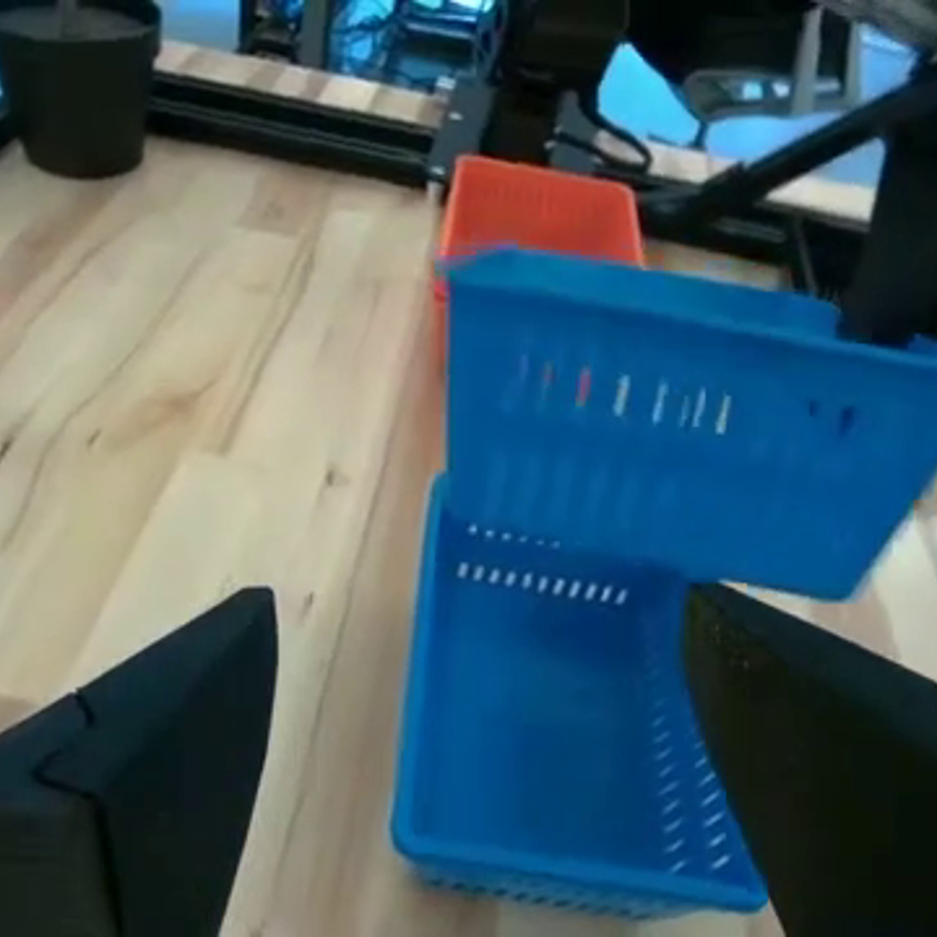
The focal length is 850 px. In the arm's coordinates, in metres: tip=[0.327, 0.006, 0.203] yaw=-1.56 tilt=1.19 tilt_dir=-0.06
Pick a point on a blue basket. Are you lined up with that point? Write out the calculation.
Blue basket: pixel (709, 441)
Spot straight below the gripper: below the picture
Error right in the picture ≈ 0.054 m
Error up in the picture ≈ 0.061 m
Picture right, in the arm's axes = (cos(yaw), sin(yaw)) = (cos(-1.56), sin(-1.56)) = (0.011, -1.000)
Picture up, in the arm's axes = (-sin(yaw), cos(yaw)) = (1.000, 0.011)
Move = error right × picture right + error up × picture up = 0.054 × (0.011, -1.000) + 0.061 × (1.000, 0.011) = (0.062, -0.053) m
New position = tip + move = (0.327, 0.006) + (0.062, -0.053) = (0.389, -0.047) m
Length of the move = √(0.062² + (-0.053)²) = 0.082 m
Lined up (within 0.02 m)? 0.082 ≥ 0.02, so no
